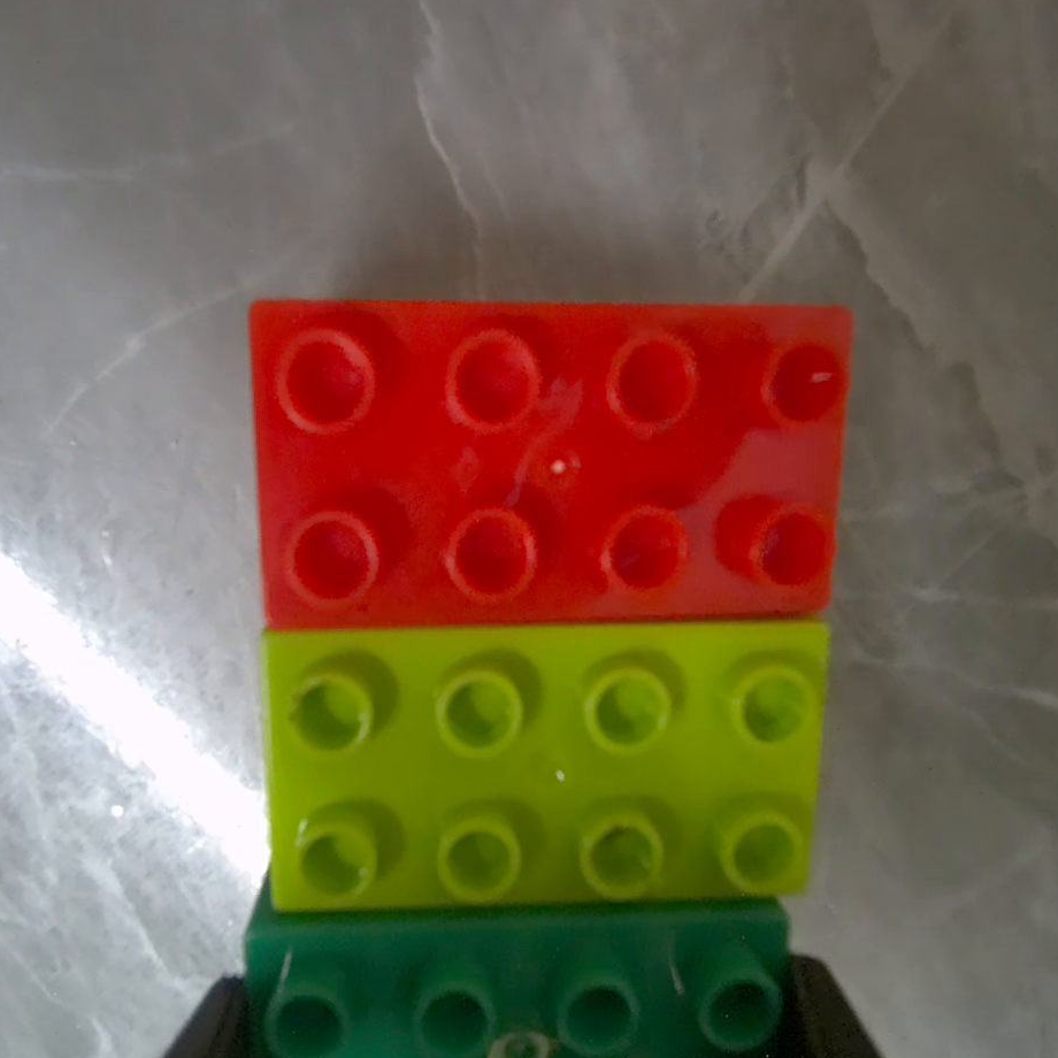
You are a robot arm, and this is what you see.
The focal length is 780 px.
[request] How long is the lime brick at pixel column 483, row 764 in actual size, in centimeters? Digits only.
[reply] 6.3
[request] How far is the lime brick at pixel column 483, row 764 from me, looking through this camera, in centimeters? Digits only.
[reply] 8.7
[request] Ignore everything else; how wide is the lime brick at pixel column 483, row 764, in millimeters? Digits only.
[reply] 30
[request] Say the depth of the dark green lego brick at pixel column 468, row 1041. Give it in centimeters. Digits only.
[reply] 8.6
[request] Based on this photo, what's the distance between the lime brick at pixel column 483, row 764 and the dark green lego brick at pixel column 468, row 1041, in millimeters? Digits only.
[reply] 29
